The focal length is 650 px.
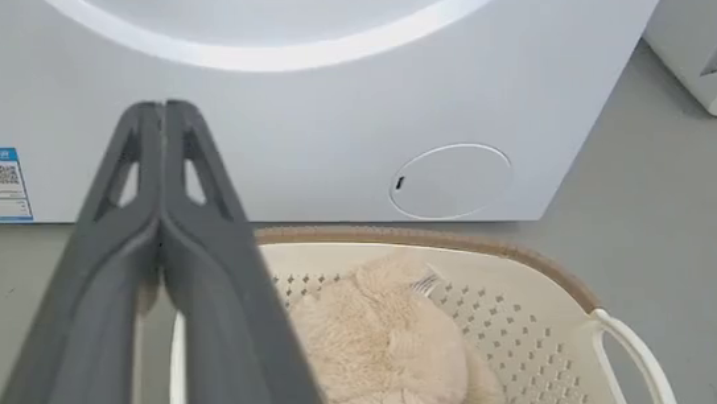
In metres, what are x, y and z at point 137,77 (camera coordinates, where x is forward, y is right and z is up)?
(0.494, -0.176, 0.098)

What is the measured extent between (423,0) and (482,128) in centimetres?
14.6

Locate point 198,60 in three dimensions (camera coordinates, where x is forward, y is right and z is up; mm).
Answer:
(499, -126, 112)

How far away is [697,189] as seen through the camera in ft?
2.810

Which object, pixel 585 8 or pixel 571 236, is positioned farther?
pixel 571 236

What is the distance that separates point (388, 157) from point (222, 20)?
0.696ft

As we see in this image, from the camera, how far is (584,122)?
634 millimetres

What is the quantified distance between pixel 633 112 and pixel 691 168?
0.324 ft

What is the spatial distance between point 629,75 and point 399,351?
0.656 metres

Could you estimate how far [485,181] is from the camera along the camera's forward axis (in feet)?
2.217

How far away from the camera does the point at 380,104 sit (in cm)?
57.2

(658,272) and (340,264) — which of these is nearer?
(340,264)

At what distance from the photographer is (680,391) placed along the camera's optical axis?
67.8cm

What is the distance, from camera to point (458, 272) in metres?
0.560

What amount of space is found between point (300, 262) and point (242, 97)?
142 mm

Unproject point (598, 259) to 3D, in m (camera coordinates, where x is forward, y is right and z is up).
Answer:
(0.759, 0.235, -0.053)

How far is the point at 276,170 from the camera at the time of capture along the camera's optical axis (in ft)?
2.009

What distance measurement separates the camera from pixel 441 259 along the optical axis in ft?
1.809

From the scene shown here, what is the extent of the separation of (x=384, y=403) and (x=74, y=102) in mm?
326

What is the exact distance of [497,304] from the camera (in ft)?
1.880
